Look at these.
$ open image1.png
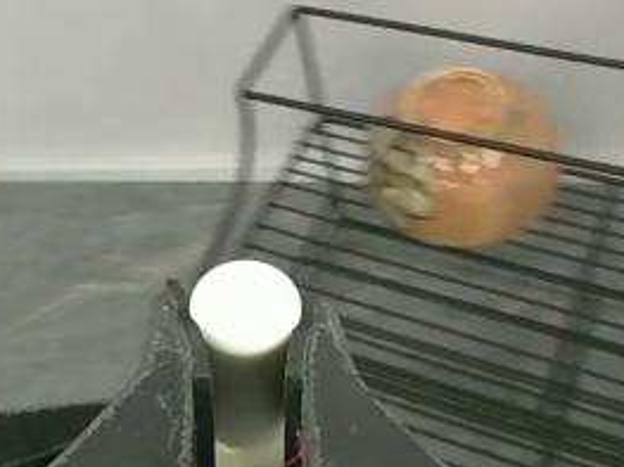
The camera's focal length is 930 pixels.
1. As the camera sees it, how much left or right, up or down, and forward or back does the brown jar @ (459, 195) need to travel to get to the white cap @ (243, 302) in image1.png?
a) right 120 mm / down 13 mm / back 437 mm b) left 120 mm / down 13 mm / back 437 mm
b)
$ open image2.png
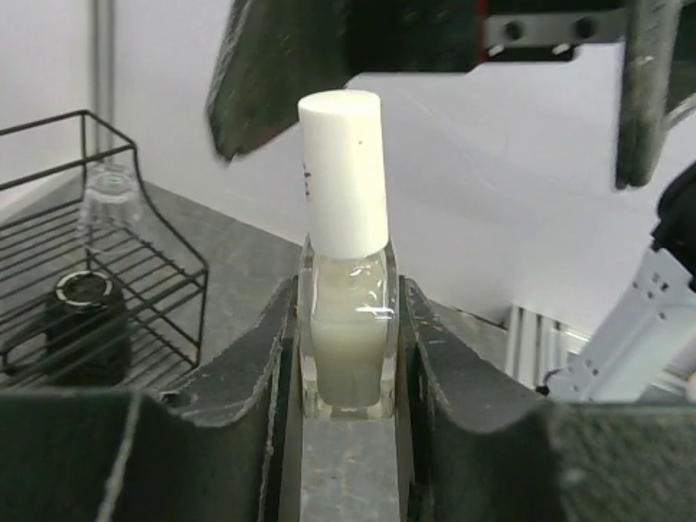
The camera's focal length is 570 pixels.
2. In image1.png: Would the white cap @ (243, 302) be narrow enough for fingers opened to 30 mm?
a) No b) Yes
b)
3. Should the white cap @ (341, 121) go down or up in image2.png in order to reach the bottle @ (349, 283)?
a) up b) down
b)
